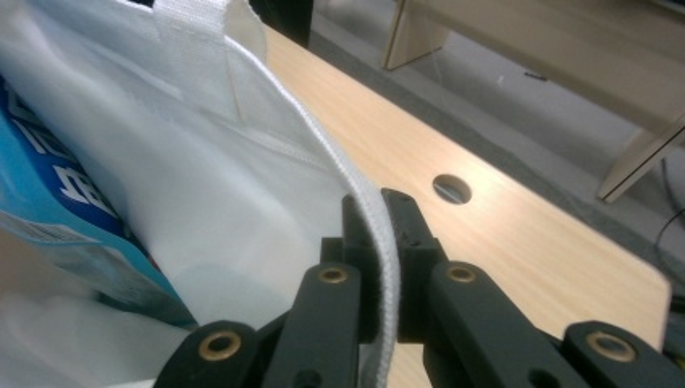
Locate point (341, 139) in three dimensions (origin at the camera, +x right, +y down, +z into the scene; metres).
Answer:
(0.000, -0.070, 0.456)

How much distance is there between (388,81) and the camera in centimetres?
189.1

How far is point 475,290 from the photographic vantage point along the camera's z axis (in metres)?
0.066

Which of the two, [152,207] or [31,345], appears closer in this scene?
[152,207]

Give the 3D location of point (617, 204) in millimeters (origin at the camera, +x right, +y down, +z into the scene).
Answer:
(1234, 49, 1557)

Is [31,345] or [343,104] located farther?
[343,104]

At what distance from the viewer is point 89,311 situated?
0.258 metres

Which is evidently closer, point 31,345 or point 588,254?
point 31,345

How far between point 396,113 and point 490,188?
169mm

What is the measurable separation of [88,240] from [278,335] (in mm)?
149

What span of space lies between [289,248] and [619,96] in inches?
64.66

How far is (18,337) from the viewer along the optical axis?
0.825ft

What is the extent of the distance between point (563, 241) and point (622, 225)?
4.656ft

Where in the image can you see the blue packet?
(65, 201)

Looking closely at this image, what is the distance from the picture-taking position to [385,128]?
0.487m

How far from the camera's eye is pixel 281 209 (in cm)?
15.7

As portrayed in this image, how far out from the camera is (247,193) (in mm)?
161

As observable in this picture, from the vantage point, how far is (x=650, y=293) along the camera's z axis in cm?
37.9
